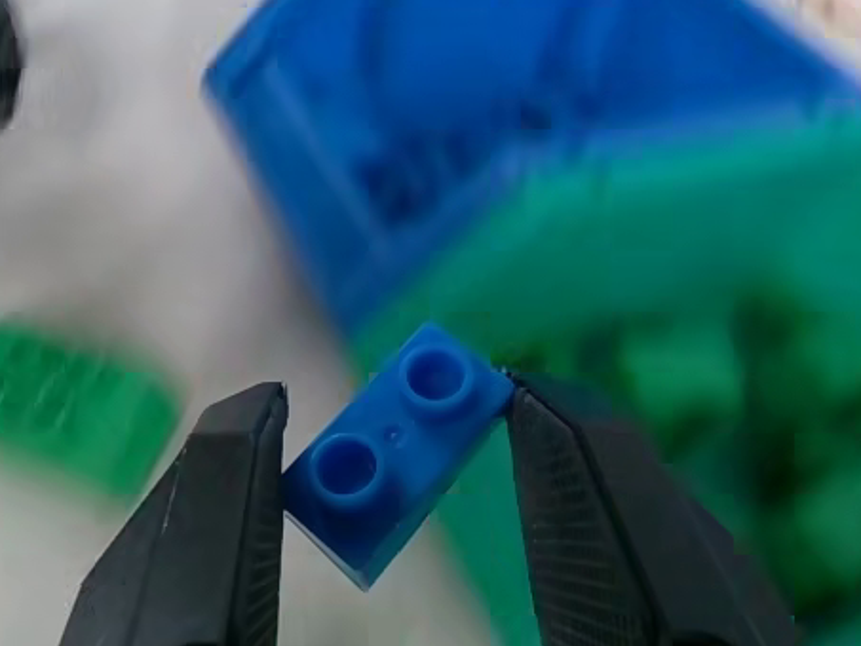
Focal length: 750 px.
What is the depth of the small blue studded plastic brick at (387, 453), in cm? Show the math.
Physical size ≈ 3.1 cm
Opposite edges: (315, 544), (471, 350)
Apparent size = √((471 - 315)² + (544 - 350)²) = 249 px
Distance from the camera = focal length · physical size / apparent size = 750 · 3.1 / 249 = 9.3 cm
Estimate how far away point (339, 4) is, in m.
0.242
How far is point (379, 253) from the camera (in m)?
0.194
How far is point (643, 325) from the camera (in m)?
0.215
